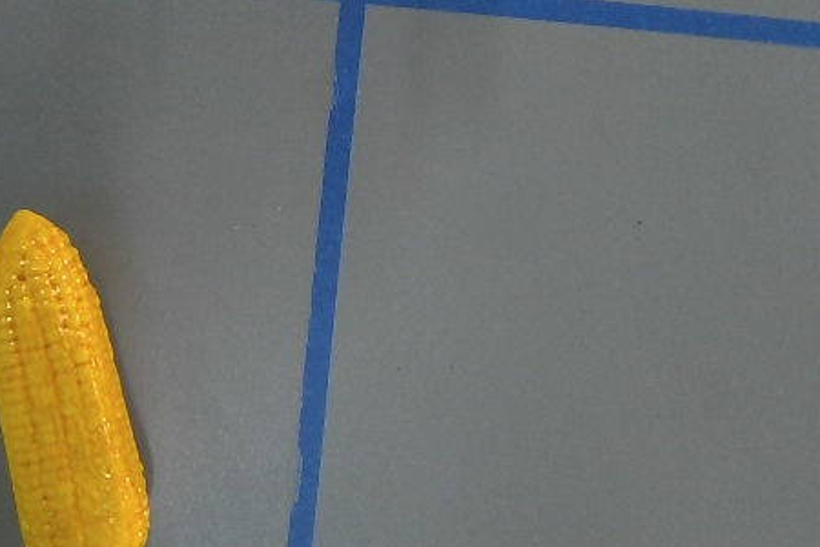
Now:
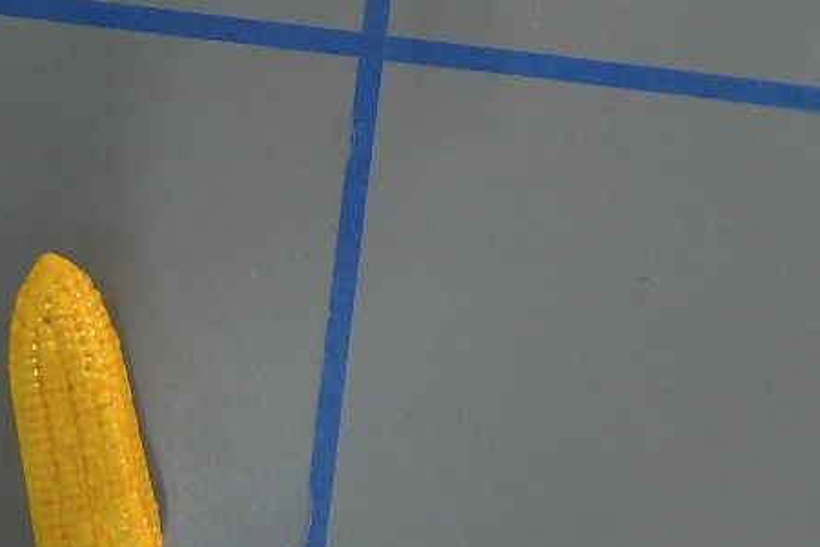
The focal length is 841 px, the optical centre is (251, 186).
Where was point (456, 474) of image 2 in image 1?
[449, 429]
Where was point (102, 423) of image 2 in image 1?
[81, 382]
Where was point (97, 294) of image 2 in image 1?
[74, 251]
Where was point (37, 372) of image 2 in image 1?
[12, 331]
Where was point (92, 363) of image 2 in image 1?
[68, 320]
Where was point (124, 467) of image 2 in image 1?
[105, 426]
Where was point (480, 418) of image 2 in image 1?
[472, 371]
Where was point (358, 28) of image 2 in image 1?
out of view
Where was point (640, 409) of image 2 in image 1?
[637, 359]
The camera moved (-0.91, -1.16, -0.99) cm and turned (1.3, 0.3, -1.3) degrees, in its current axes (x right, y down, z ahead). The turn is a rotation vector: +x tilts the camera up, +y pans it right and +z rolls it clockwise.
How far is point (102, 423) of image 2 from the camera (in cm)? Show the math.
Match in image 1: (81, 382)
Lens distortion: small
Corrected for the turn = (81, 382) rotated by (-1.3, -0.3, 1.3) degrees = (71, 398)
Shift in x = 71 - 102 = -31 px
Pixels from centre = 71 - 251 = -180 px
Depth = (focal length × move right - pixels from centre × move ahead) / shift = (841 × (-0.91) - (-180) × (-0.99)) / (-31) = (-765.31 - 178.2) / (-31) = -943.51 / (-31) = 30.4 cm
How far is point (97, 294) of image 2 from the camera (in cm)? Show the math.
Match in image 1: (74, 251)
Lens distortion: small
Corrected for the turn = (74, 251) rotated by (-1.3, -0.3, 1.3) degrees = (67, 266)
Shift in x = 67 - 97 = -30 px
Pixels from centre = 67 - 251 = -184 px
Depth = (focal length × move right - pixels from centre × move ahead) / shift = (841 × (-0.91) - (-184) × (-0.99)) / (-30) = (-765.31 - 182.16) / (-30) = -947.47 / (-30) = 31.6 cm
